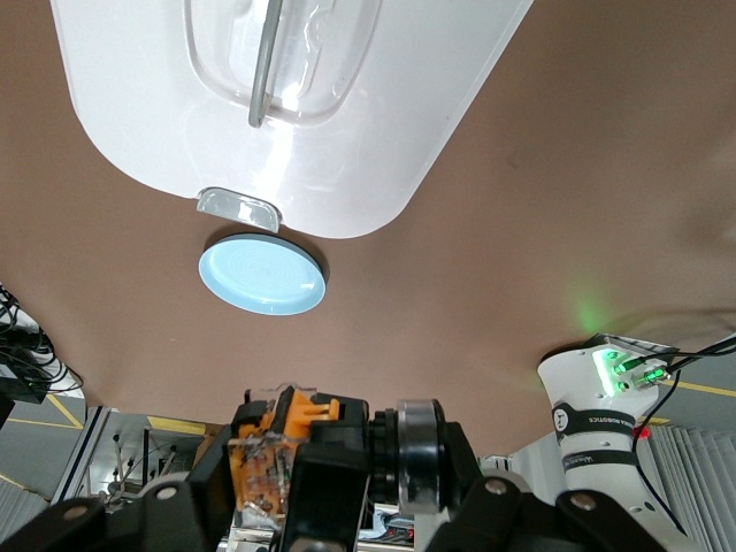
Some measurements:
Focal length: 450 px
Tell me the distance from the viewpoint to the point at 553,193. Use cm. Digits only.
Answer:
52.2
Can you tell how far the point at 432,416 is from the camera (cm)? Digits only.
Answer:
14.2
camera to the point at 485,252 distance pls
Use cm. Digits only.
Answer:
61.3
